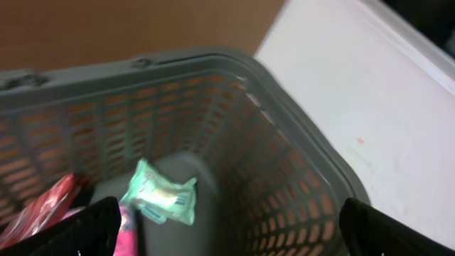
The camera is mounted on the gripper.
With respect to the fingers, the green packet seen at <160, 193> is located on the left.
In the pointing direction, the distance still to close between the jaws and the green packet seen at <160, 193> is 23.3 centimeters.
